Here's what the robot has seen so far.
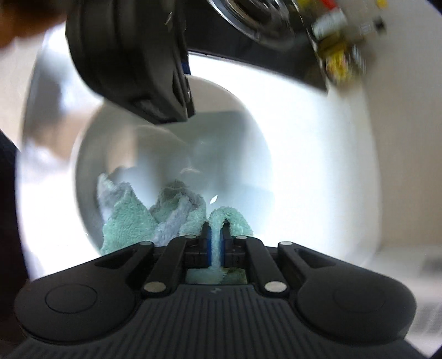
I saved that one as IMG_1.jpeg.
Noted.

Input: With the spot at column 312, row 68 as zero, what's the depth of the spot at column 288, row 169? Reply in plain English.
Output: Approximately -0.065 m.
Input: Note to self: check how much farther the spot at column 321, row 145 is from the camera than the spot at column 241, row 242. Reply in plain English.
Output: by 0.245 m
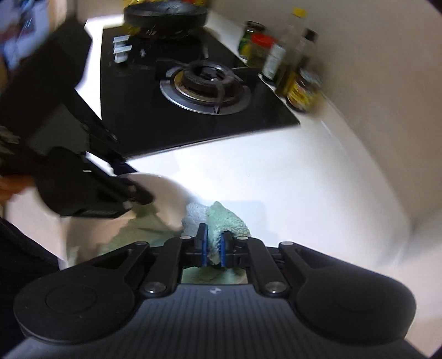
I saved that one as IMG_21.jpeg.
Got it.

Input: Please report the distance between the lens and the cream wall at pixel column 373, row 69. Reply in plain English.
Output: Its depth is about 0.301 m.
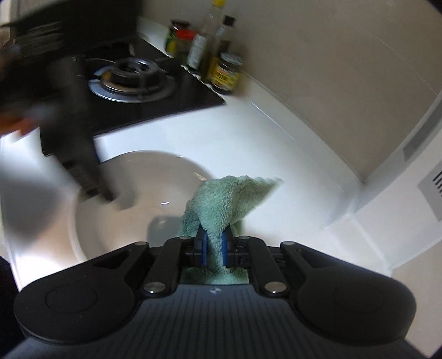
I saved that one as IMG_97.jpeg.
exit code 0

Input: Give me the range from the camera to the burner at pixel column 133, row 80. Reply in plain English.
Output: Maybe 0.376 m.
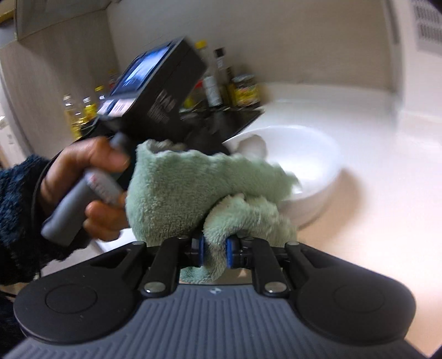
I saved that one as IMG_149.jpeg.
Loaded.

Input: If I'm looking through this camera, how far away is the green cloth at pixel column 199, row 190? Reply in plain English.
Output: Roughly 0.115 m.
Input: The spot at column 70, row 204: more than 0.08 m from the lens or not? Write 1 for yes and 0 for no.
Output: 1
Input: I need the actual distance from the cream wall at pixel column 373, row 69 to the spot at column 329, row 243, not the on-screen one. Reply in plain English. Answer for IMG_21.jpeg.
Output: approx 0.381 m
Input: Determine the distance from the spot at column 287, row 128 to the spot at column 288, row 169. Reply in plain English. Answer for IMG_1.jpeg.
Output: It comes to 0.064 m.
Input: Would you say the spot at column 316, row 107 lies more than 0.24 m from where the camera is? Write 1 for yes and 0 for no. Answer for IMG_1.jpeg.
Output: 1
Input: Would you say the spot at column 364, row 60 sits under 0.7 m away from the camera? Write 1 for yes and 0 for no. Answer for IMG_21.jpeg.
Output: 1
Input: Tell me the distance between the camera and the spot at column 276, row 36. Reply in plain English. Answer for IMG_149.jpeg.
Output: Around 0.472 m.
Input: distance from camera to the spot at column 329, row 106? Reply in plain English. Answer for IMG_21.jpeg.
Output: The spot at column 329, row 106 sits about 0.446 m away.
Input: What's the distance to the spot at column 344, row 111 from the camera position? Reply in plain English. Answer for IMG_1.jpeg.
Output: Its depth is about 0.406 m.
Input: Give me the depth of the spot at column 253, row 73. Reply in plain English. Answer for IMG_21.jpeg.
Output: That's 0.441 m.
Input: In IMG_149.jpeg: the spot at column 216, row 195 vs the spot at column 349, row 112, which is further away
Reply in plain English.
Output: The more distant is the spot at column 349, row 112.
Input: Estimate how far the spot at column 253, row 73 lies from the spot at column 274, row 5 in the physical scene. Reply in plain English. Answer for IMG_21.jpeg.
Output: 0.307 m
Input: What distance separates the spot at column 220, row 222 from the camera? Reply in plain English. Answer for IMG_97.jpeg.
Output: I'd estimate 0.115 m.
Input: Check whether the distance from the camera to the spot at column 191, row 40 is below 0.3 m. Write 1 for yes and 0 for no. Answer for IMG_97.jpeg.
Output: 0
